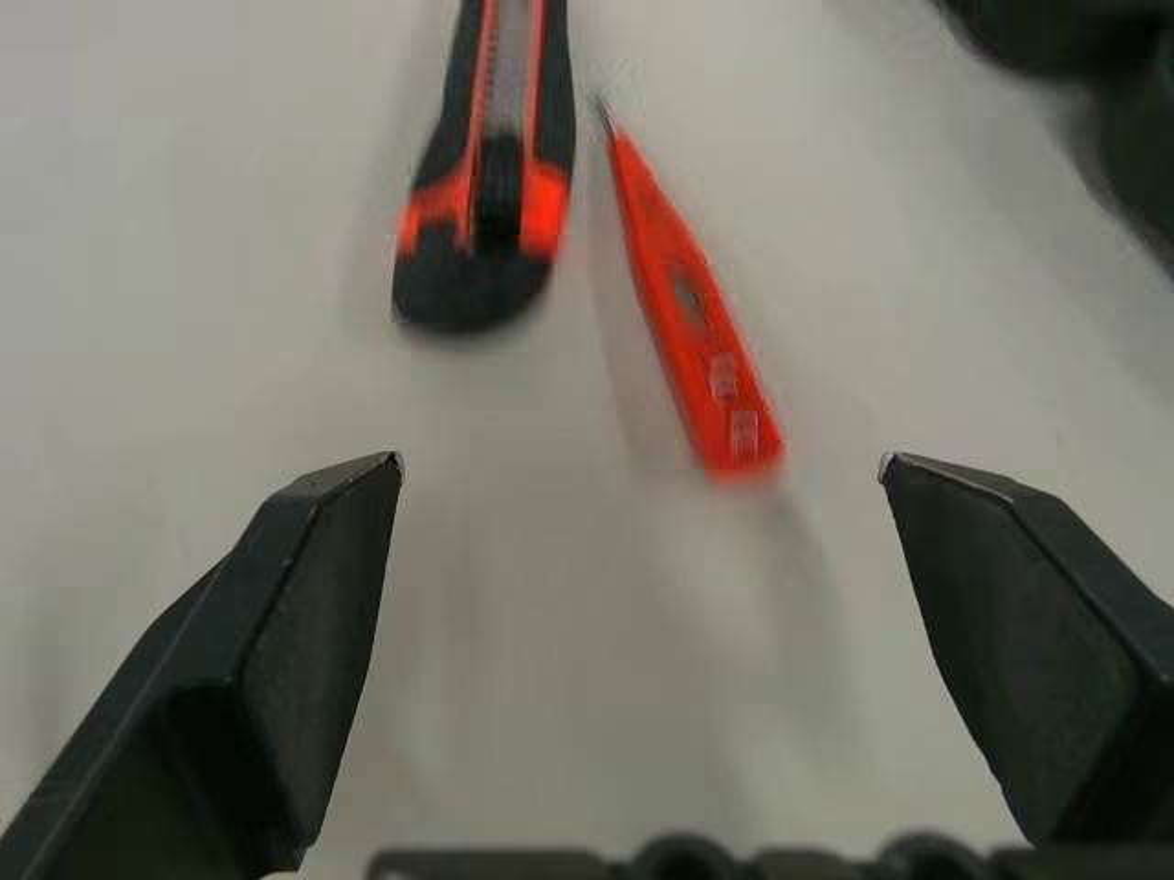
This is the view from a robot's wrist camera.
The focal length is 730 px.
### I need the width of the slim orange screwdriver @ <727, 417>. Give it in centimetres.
1.7cm

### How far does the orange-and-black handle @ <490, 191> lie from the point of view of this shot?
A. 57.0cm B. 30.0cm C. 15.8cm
C

